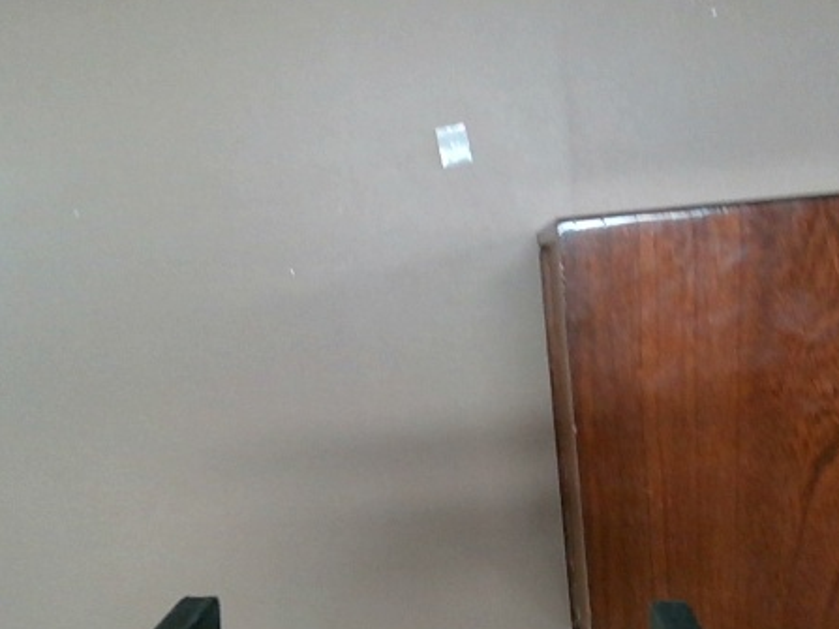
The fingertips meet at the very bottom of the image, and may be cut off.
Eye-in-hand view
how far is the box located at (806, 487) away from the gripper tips 12 in.
